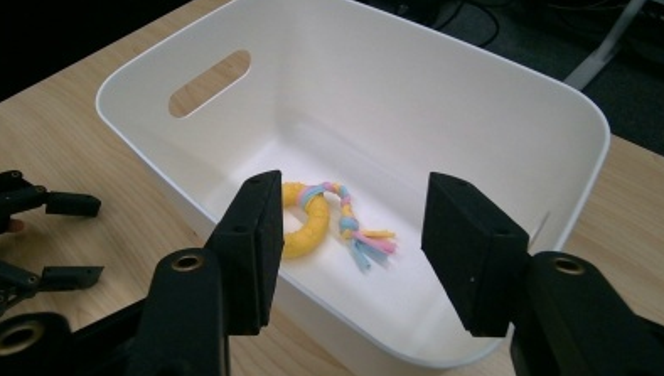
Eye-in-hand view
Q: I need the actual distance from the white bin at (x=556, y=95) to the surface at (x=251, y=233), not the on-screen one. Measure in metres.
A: Approx. 0.206 metres
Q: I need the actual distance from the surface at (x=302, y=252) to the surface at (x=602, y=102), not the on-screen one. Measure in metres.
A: Approx. 1.470 metres
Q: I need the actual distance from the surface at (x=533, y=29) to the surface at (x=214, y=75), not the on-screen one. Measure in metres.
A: Approx. 1.598 metres
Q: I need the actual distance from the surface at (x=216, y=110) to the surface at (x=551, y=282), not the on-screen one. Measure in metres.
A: Approx. 0.289 metres
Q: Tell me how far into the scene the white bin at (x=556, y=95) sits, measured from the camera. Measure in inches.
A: Approx. 8.2 inches
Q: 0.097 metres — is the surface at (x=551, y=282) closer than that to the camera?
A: Yes
